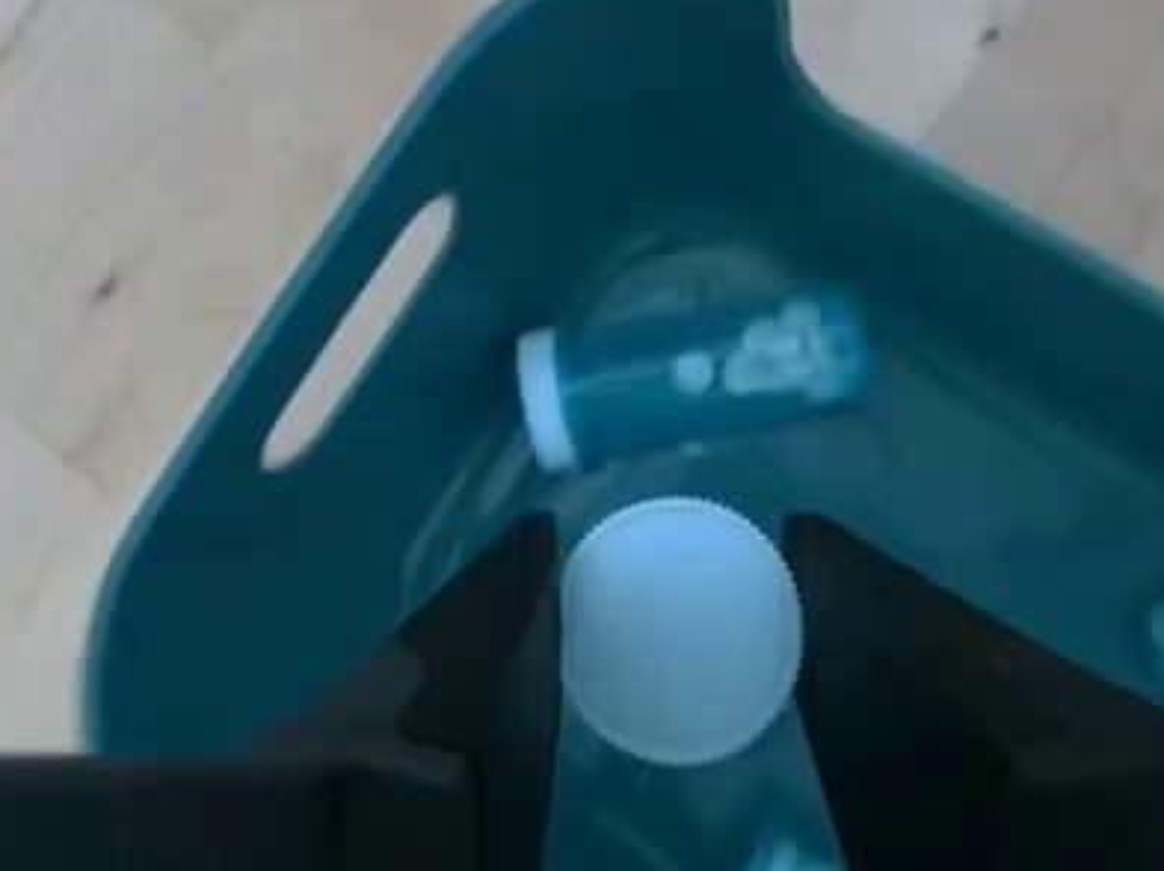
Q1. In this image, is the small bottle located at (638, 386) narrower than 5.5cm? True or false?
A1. true

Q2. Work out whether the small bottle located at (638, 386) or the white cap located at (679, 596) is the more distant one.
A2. the small bottle

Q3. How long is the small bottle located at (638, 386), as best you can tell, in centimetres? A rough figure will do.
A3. 6cm

